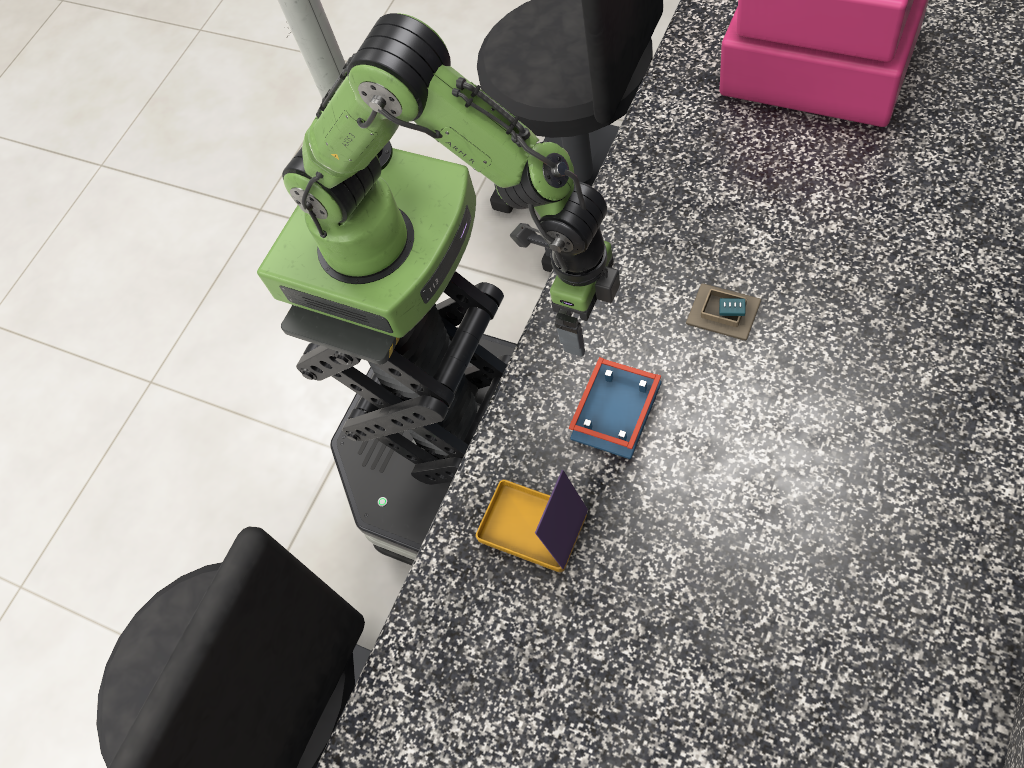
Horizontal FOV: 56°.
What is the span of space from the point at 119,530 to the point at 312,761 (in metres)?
1.217

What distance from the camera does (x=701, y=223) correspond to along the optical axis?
5.353 feet

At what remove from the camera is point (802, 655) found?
4.219 ft

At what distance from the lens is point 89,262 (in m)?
2.819

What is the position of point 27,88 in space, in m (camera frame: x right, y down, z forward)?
(-1.619, -0.987, 3.219)

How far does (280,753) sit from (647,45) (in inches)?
63.87

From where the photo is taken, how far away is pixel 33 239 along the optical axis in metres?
2.896

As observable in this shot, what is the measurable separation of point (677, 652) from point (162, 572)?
147.3 centimetres

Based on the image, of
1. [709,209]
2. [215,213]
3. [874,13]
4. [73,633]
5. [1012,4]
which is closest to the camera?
[874,13]

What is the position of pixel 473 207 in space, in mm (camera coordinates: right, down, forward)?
(-61, -280, 1530)

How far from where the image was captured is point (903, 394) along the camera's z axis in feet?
4.705

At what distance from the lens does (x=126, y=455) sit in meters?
2.493

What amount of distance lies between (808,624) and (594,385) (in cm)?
47.1

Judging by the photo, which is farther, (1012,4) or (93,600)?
(93,600)

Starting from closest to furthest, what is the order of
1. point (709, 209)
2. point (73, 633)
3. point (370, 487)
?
point (709, 209)
point (370, 487)
point (73, 633)

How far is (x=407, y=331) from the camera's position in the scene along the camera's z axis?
4.783 ft

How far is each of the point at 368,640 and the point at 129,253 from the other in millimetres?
1400

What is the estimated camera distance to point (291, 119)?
296.1 cm

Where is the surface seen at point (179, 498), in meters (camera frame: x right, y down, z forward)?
(-0.832, 0.286, 2.410)

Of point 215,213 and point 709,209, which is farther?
point 215,213

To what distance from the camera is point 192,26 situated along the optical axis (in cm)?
323.5

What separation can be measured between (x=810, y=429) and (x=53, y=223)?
2.420 meters

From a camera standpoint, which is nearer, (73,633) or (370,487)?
(370,487)
